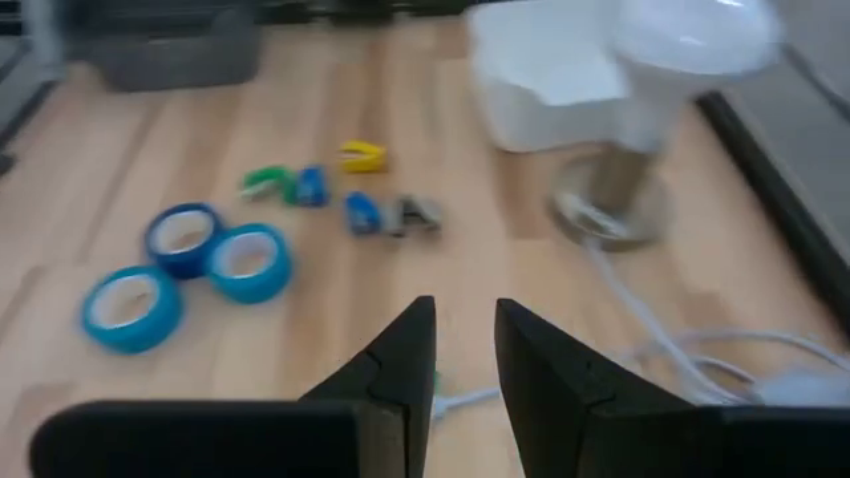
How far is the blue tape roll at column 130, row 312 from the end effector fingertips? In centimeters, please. 30.0 centimeters
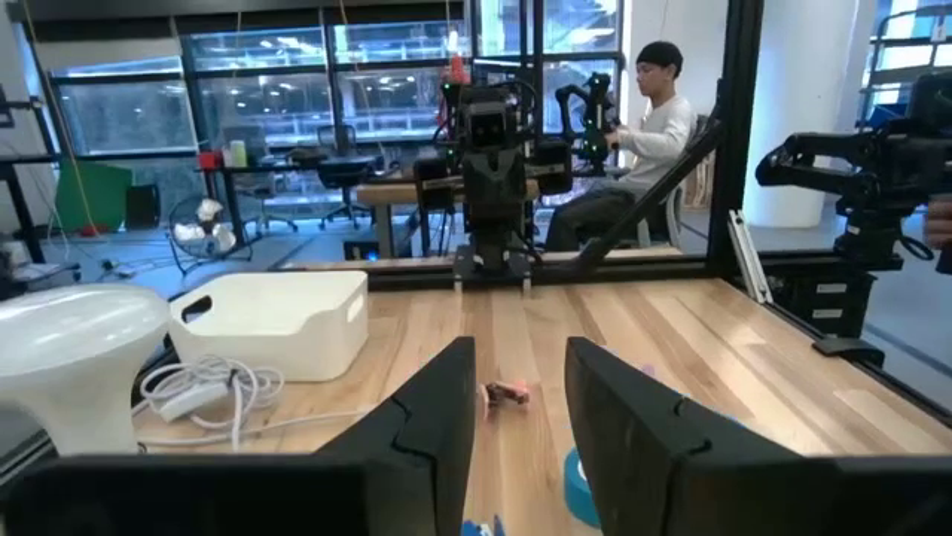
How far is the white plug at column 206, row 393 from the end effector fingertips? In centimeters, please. 43.3 centimeters
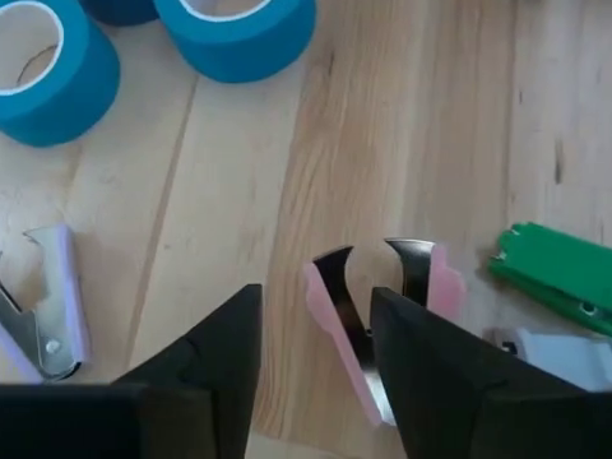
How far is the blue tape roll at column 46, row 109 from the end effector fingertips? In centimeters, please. 12.7 centimeters
